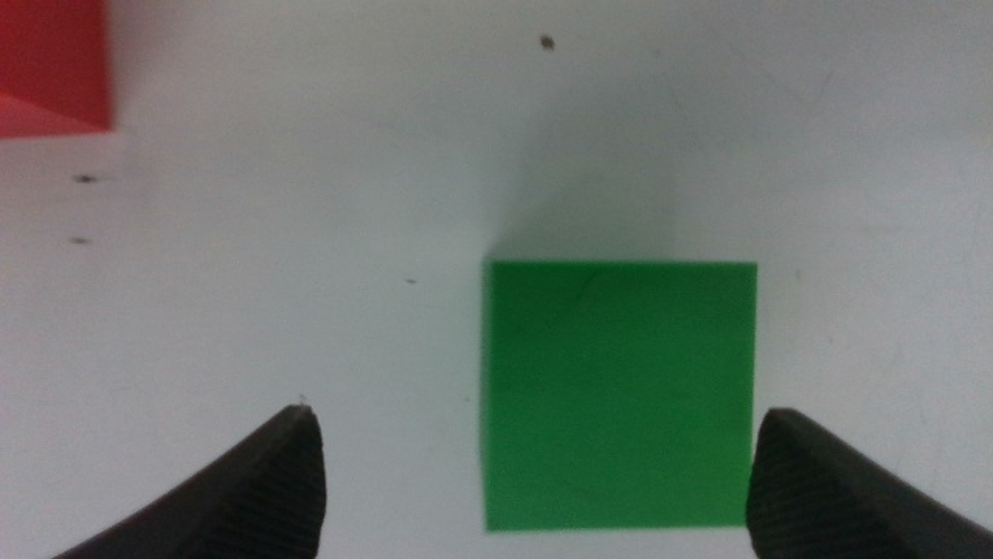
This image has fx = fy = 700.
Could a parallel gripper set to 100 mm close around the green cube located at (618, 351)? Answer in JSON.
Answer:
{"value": true}
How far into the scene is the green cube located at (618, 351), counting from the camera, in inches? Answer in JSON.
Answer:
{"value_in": 5.8}
